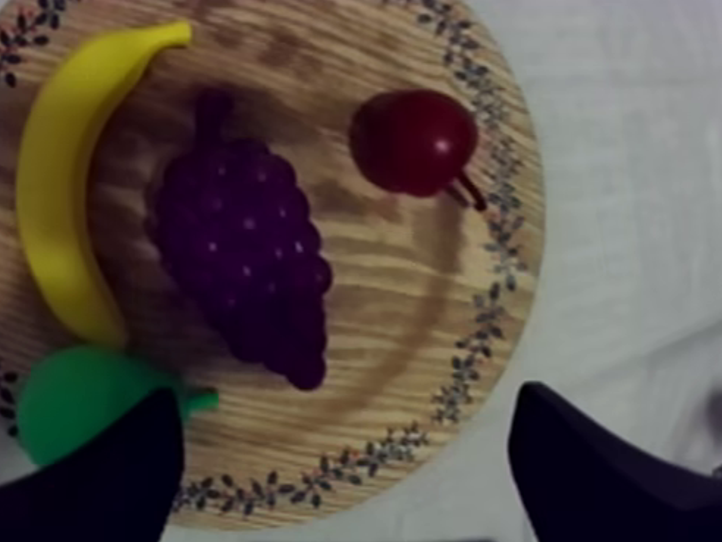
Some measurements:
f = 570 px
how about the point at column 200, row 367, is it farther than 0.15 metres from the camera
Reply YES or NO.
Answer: YES
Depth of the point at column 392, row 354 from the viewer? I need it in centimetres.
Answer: Approximately 29.8 centimetres.
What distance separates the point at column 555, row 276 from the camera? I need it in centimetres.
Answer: About 32.4 centimetres from the camera.
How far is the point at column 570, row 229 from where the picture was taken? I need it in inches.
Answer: Its depth is about 12.7 inches.
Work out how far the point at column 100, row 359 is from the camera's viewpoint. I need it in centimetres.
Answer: Estimated at 21.5 centimetres.
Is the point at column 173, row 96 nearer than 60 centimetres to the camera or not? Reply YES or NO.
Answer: YES
